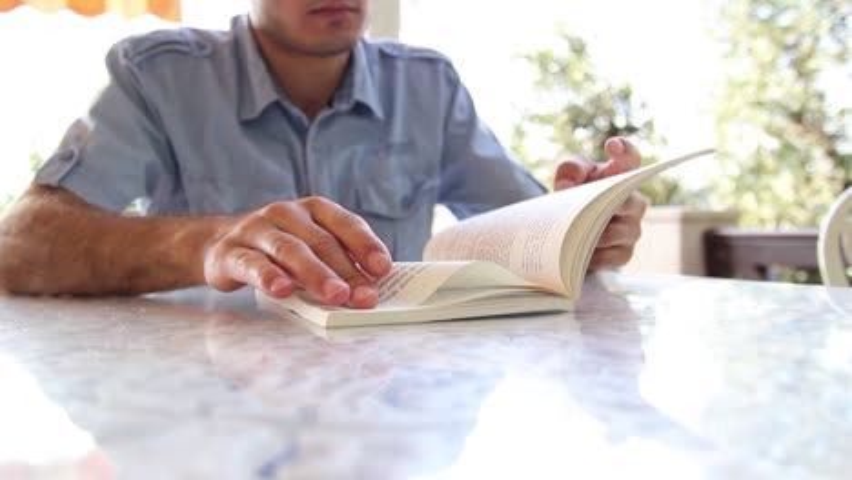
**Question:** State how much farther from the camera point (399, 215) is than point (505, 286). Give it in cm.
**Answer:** 45.5 centimetres

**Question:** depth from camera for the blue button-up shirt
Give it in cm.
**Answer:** 119.6 centimetres

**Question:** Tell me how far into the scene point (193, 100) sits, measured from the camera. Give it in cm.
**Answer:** 116.6 centimetres

